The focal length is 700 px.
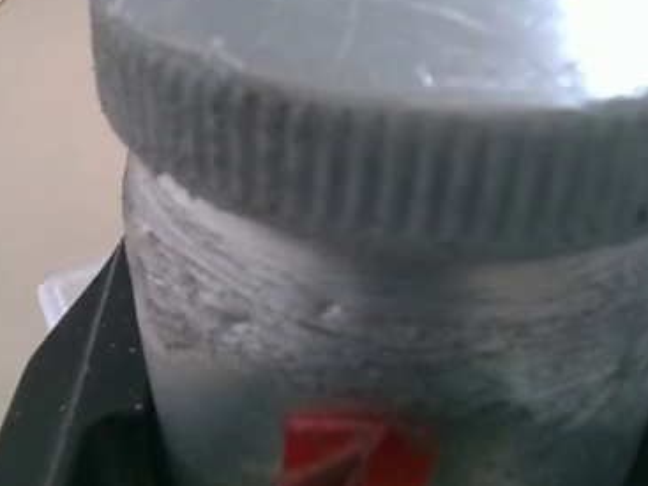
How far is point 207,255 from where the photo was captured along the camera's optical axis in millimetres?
56

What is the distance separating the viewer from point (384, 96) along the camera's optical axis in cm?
4.8

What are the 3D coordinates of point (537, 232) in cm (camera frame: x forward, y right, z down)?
(5.4, 1.6, -0.1)

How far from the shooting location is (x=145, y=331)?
6.2 cm

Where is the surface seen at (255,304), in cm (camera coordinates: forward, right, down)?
(5.7, -0.6, 0.5)

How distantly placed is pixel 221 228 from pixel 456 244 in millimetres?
18

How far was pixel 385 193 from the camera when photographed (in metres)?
0.051

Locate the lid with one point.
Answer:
[410, 68]

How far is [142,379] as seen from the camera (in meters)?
0.063

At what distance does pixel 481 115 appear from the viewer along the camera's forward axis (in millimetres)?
48

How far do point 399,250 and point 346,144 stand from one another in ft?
0.033

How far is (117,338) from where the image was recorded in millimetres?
66

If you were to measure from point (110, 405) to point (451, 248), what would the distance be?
0.104 feet

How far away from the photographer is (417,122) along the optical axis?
0.157 ft
